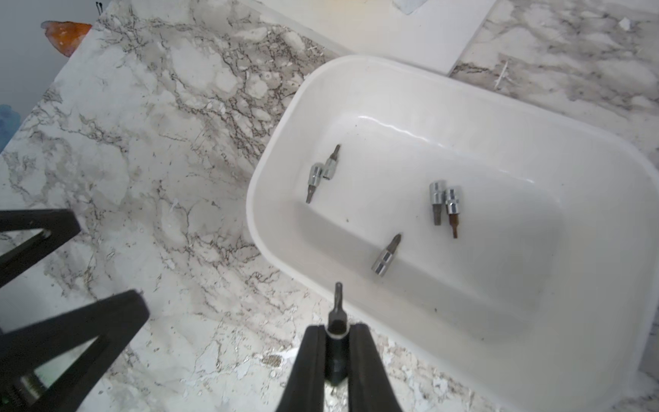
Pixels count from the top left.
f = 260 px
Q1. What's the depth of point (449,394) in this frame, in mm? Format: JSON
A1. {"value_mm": 201}

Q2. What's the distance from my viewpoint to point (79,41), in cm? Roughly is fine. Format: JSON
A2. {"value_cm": 38}

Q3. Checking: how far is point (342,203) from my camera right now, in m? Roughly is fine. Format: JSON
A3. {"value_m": 0.24}

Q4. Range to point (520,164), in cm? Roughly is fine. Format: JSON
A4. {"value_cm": 20}

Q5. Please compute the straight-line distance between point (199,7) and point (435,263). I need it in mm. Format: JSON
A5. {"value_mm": 395}

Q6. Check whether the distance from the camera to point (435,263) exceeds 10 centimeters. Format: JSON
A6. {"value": true}

